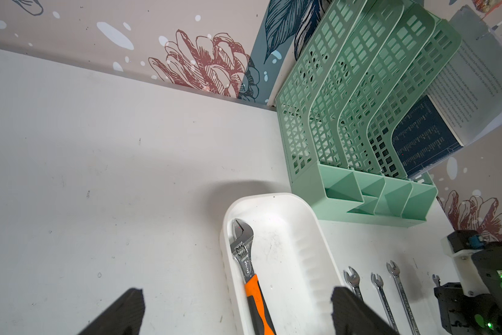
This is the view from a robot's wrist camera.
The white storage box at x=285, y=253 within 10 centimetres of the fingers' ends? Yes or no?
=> no
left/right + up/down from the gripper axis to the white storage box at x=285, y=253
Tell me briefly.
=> The gripper should go 8.2 centimetres right and 18.7 centimetres down.
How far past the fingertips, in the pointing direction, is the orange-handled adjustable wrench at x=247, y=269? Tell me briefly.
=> Still 16.5 centimetres.
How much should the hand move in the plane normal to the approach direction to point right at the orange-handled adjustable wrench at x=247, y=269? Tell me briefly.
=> It's 1.4 centimetres right and 17.5 centimetres down.
